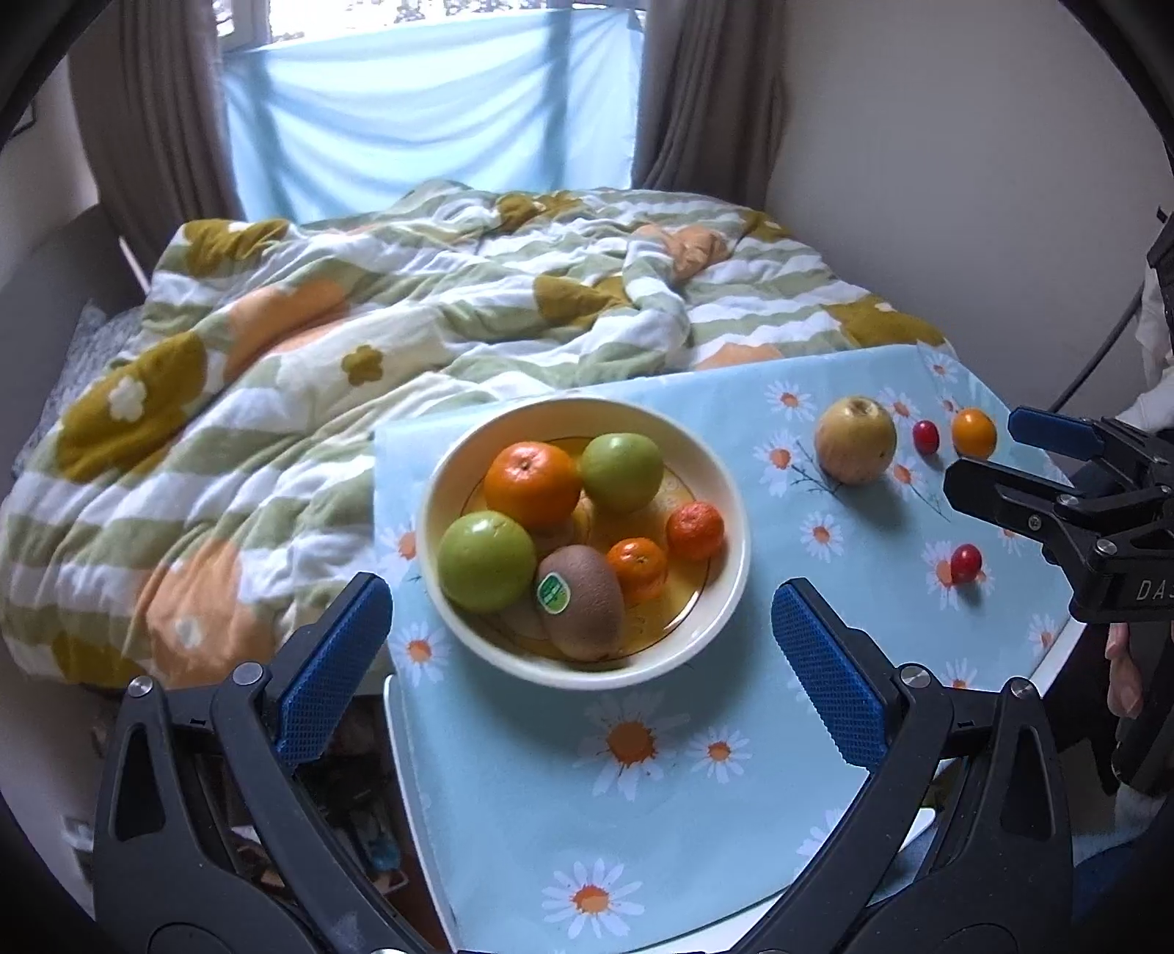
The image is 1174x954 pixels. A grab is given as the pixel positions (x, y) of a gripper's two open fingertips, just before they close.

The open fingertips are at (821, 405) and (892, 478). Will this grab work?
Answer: Yes

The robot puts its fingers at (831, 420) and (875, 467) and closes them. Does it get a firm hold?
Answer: No

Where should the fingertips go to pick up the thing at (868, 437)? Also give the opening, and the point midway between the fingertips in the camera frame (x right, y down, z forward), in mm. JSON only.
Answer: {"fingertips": [[812, 410], [895, 477]], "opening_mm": 90, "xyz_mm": [217, -4, 317]}

